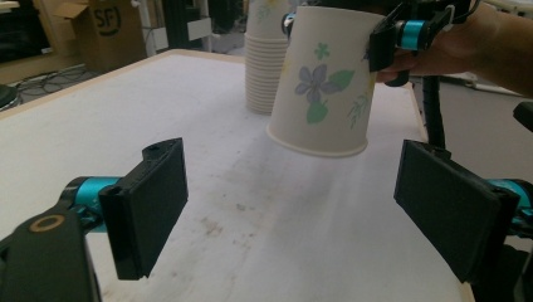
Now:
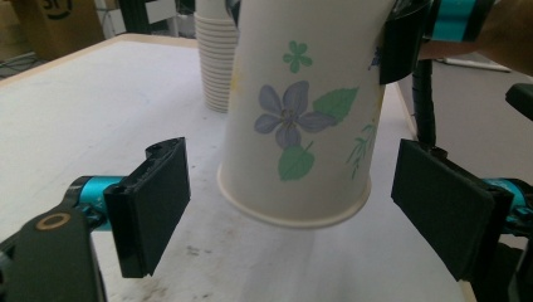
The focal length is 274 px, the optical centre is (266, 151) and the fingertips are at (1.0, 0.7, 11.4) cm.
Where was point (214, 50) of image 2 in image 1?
[258, 63]
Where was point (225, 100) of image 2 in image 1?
[264, 103]
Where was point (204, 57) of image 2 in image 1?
[249, 68]
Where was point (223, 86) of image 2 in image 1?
[263, 92]
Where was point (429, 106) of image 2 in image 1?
[438, 117]
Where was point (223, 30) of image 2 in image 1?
[266, 47]
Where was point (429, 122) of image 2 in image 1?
[438, 132]
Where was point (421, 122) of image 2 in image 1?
[432, 131]
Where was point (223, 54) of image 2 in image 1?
[265, 66]
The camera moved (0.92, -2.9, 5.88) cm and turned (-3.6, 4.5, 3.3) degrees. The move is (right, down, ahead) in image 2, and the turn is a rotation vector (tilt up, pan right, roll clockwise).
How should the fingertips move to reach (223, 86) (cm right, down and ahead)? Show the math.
Same point in image 1: (263, 92)
Lens distortion: small
With the camera's turn undone = (263, 92) rotated by (3.6, -4.5, -3.3) degrees = (237, 74)
Shift in x = 237 - 223 = 14 px
Pixels from centre = 237 - 266 = -29 px
Depth = (focal length * move right - pixels from centre * move ahead) / shift = (274 * 0.92 - (-29) * 5.88) / 14 = (252.08 - (-170.52)) / 14 = 422.6 / 14 = 30.2 cm
Right of the camera = (x - centre x) * depth / focal length = (223 - 266) * 30.2 / 274 = -4.7 cm
Down from the camera = (y - centre y) * depth / focal length = (86 - 151) * 30.2 / 274 = -7.2 cm
Offset = (right, down, depth) - fingertips = (-4.7, -7.2, 30.2) - (1.0, 0.7, 11.4) = (-5.7, -7.9, 18.8) cm
Would the fingertips close on that exact spot? no
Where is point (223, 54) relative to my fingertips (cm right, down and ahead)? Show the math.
Same point in image 1: (265, 66)
Lens distortion: small
With the camera's turn undone = (265, 66) rotated by (3.6, -4.5, -3.3) degrees = (238, 47)
Shift in x = 238 - 223 = 15 px
Pixels from centre = 238 - 266 = -28 px
Depth = (focal length * move right - pixels from centre * move ahead) / shift = (274 * 0.92 - (-28) * 5.88) / 15 = (252.08 - (-164.64)) / 15 = 416.72 / 15 = 27.8 cm
Right of the camera = (x - centre x) * depth / focal length = (223 - 266) * 27.8 / 274 = -4.4 cm
Down from the camera = (y - centre y) * depth / focal length = (54 - 151) * 27.8 / 274 = -9.8 cm
Offset = (right, down, depth) - fingertips = (-4.4, -9.8, 27.8) - (1.0, 0.7, 11.4) = (-5.4, -10.5, 16.4) cm
Would the fingertips close on that exact spot? no
